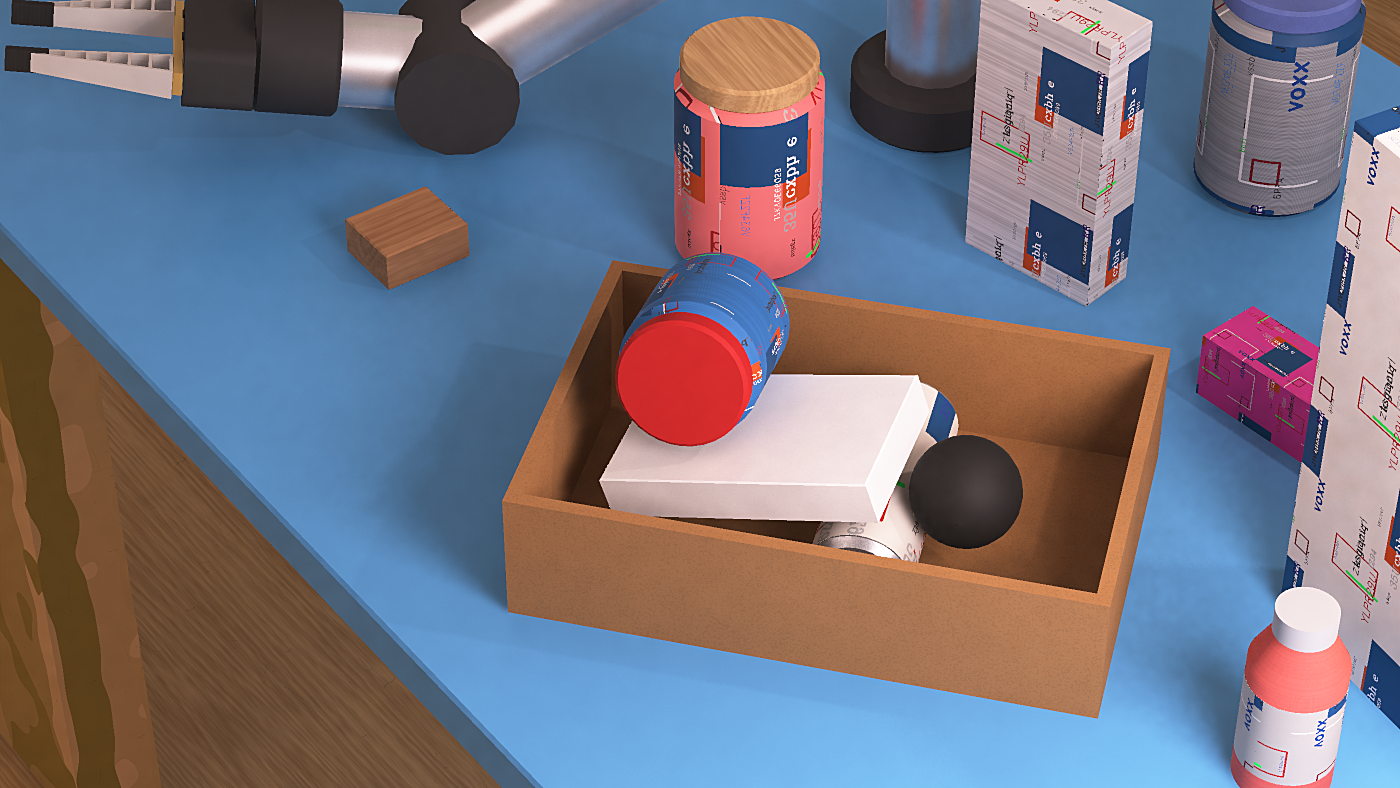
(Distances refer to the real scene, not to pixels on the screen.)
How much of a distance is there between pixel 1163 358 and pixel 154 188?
618mm

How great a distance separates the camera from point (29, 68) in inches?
73.78

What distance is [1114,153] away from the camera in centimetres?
177.8

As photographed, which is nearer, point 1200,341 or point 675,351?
point 675,351

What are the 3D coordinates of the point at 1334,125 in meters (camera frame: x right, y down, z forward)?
(0.363, -0.153, 1.864)

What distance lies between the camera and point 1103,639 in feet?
5.096

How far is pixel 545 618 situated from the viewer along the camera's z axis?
64.59 inches

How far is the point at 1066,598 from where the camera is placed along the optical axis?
5.064 feet

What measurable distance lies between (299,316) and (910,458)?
382 millimetres

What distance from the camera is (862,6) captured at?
207.2 centimetres

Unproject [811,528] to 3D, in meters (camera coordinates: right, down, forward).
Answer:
(0.058, 0.070, 1.688)

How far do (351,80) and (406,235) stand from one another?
12.3 centimetres

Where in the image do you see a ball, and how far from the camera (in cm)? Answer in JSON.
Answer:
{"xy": [965, 491], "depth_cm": 159.5}

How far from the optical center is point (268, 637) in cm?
290.7

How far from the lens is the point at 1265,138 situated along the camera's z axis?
185.9 centimetres

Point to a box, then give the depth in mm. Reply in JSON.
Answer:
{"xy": [1058, 139], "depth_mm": 1785}

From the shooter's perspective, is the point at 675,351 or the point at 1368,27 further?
the point at 1368,27

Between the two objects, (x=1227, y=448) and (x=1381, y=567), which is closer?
(x=1381, y=567)

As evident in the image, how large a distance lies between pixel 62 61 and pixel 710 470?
500mm
